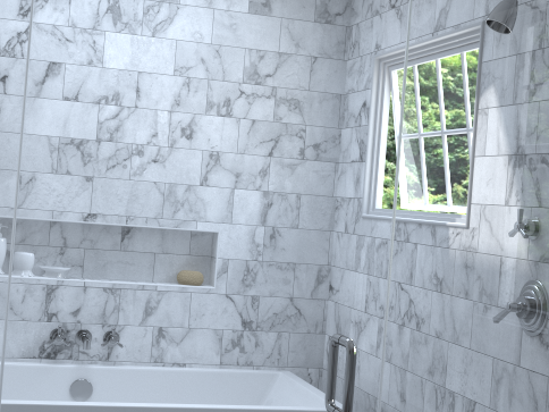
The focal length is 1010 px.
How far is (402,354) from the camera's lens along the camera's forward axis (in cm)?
571

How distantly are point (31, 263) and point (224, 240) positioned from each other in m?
1.20

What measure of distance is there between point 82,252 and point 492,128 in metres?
2.62

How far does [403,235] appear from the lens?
6.09 m

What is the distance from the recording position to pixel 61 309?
597 centimetres

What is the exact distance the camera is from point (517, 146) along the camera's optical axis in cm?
588

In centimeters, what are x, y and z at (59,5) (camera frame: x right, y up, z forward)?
(-147, 137, 682)

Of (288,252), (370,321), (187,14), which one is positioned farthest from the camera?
(187,14)

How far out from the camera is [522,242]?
5.56m

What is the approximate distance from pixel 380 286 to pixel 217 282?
101 cm

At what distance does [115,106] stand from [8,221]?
1.03m

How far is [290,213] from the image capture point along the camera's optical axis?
21.7 feet

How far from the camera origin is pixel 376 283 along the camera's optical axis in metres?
6.12

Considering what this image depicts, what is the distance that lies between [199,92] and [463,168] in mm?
1841

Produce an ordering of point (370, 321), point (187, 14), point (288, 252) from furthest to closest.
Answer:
point (187, 14), point (288, 252), point (370, 321)

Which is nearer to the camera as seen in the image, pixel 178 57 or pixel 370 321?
pixel 370 321

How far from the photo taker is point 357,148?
676cm

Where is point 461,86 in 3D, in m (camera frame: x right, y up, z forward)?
(1.20, 0.77, 6.48)

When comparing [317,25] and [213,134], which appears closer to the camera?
[213,134]

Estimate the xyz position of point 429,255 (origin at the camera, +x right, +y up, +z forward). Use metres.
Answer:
(0.90, -0.29, 5.87)

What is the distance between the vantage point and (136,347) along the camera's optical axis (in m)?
5.97

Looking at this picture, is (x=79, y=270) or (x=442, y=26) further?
(x=442, y=26)

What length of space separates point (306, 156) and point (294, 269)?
83 centimetres
